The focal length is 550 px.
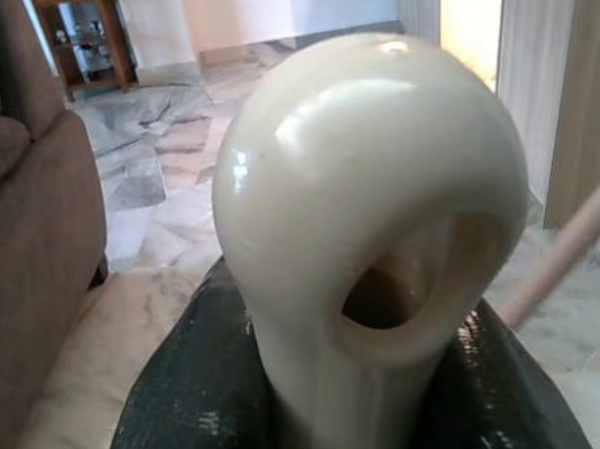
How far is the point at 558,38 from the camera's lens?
117.5 centimetres

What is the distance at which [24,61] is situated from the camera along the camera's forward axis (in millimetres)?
1057

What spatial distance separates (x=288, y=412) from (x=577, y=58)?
127.1 centimetres

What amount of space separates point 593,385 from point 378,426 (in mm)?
1065

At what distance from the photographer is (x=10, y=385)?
2.858 ft

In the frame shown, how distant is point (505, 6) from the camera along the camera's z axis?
1447 millimetres

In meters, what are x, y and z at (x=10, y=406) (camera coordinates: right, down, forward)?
(-0.472, 0.297, 0.872)

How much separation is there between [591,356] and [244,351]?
1112 mm

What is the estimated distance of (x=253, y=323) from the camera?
2.48 inches

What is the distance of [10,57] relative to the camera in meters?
1.026

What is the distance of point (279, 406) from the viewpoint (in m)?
0.067

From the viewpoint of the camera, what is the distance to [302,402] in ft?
0.210

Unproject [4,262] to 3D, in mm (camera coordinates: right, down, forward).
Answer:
(-483, 63, 882)

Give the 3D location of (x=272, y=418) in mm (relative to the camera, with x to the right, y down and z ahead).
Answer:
(-3, 25, 69)

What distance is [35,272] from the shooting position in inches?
37.94

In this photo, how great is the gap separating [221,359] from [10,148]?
101.8cm
